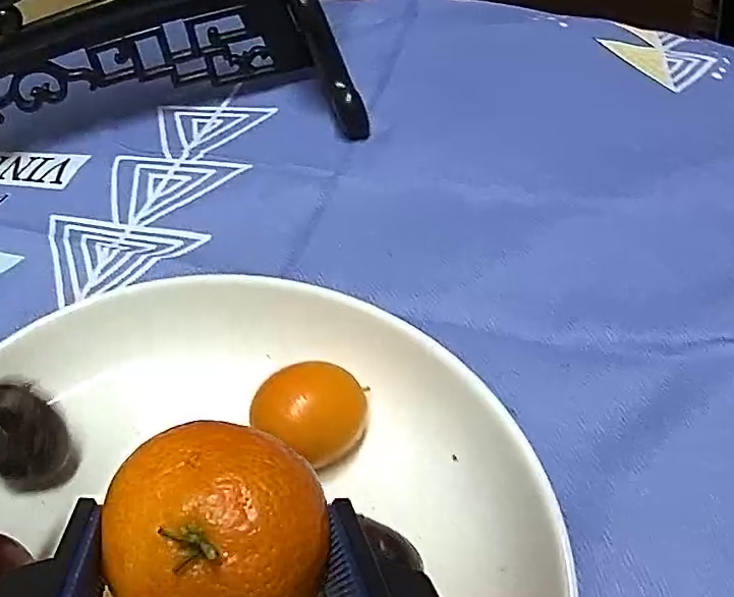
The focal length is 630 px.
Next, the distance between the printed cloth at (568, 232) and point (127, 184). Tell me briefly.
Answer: About 24 cm.
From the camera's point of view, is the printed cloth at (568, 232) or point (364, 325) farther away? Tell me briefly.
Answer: the printed cloth at (568, 232)
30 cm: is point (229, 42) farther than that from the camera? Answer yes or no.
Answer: yes
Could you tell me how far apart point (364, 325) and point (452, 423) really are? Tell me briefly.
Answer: Around 5 cm.
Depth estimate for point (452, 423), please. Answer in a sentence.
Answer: I'd say 21 cm.
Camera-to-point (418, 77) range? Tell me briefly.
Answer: 39 cm.
